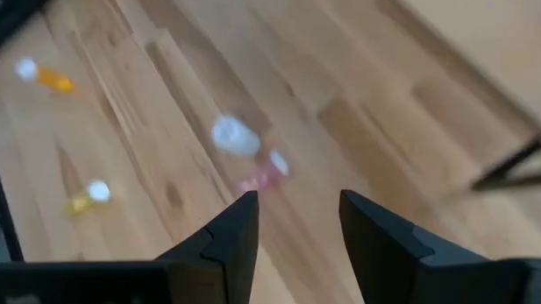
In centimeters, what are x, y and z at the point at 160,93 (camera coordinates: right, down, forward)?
(-15.3, -8.2, 40.0)

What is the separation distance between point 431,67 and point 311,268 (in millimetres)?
251

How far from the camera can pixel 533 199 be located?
25.3 cm

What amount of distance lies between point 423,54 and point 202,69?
27.1 centimetres

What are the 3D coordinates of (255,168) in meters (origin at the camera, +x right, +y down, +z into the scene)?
(-0.017, 0.020, 0.337)

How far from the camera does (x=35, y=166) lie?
1.453ft

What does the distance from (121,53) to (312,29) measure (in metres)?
0.294

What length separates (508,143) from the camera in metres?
0.267

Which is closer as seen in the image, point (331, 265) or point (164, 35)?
point (331, 265)

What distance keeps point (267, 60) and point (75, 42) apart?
34.5 cm

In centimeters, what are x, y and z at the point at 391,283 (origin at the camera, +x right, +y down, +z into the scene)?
(2.9, 3.2, 6.8)

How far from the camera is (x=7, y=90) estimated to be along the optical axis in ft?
1.645

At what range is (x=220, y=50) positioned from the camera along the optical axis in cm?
38.5

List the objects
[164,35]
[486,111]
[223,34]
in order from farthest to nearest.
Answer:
[164,35], [223,34], [486,111]

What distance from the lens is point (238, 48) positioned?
377mm

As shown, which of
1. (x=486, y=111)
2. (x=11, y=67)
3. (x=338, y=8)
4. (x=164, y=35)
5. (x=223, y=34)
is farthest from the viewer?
(x=11, y=67)

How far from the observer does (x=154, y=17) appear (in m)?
0.432

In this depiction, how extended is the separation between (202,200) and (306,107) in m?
0.168

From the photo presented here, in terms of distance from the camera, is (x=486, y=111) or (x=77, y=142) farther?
(x=77, y=142)

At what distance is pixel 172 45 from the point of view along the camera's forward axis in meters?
0.411

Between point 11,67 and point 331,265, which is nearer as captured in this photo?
point 331,265

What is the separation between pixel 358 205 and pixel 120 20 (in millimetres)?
504

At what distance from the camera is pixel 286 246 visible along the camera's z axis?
0.308 meters
